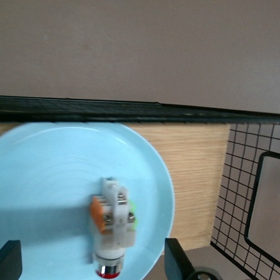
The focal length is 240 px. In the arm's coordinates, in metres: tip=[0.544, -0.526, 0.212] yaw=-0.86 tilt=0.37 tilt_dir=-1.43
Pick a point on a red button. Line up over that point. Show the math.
Red button: at (112, 225)
Where the gripper would land: (76, 203)
Offset right in the image: about 0.028 m
Offset up in the image: about -0.018 m
Image right, in the arm's axes = (cos(yaw), sin(yaw)) = (cos(-0.86), sin(-0.86)) = (0.652, -0.758)
Image up, in the arm's axes = (-sin(yaw), cos(yaw)) = (0.758, 0.652)
Move = offset right * image right + offset up * image up = 0.028 * (0.652, -0.758) + (-0.018) * (0.758, 0.652) = (0.005, -0.033) m
Goal = tip + move = (0.544, -0.526) + (0.005, -0.033) = (0.549, -0.559) m
Length of the move = sqrt(0.005^2 + (-0.033)^2) = 0.033 m
Lined up to begin with (within 0.02 m)? 0.033 >= 0.02, so no
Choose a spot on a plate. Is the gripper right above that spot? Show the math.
Plate: at (27, 188)
Where the gripper would land: (76, 203)
Offset right in the image: about -0.041 m
Offset up in the image: about 0.023 m
Image right, in the arm's axes = (cos(yaw), sin(yaw)) = (cos(-0.86), sin(-0.86)) = (0.652, -0.758)
Image up, in the arm's axes = (-sin(yaw), cos(yaw)) = (0.758, 0.652)
Move = offset right * image right + offset up * image up = -0.041 * (0.652, -0.758) + 0.023 * (0.758, 0.652) = (-0.009, 0.046) m
Goal = tip + move = (0.544, -0.526) + (-0.009, 0.046) = (0.535, -0.480) m
Length of the move = sqrt((-0.009)^2 + 0.046^2) = 0.047 m
Lined up (within 0.02 m)? 0.047 >= 0.02, so no
